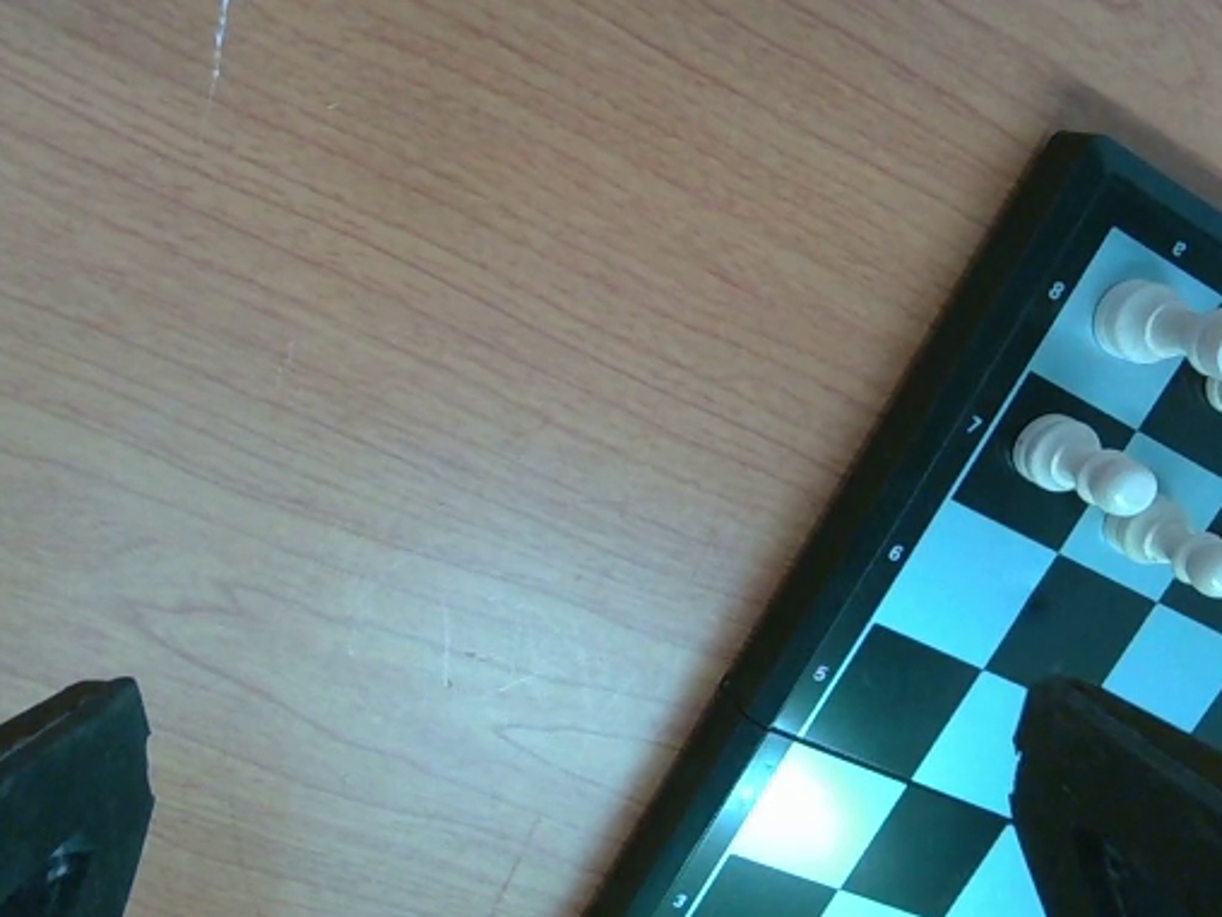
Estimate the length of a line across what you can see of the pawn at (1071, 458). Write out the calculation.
Real span ~ 2.8 cm
Endpoints: (1020, 433), (1151, 499)
Span in pixels = sqrt((1151 - 1020)**2 + (499 - 433)**2) = 147 px
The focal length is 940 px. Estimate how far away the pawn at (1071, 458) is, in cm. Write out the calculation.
Depth = focal length * real span / span in pixels = 940 * 2.8 / 147 = 17.9 cm
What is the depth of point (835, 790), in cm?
21.8
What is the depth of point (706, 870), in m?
0.218
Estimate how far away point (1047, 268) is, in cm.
19.0
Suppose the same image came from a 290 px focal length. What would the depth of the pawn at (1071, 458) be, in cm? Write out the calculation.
Depth = focal length * real span / span in pixels = 290 * 2.8 / 147 = 5.5 cm
